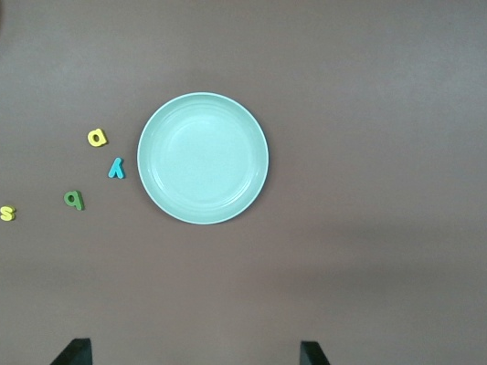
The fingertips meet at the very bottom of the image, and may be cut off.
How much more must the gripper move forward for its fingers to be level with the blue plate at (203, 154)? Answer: Roughly 40.8 cm.
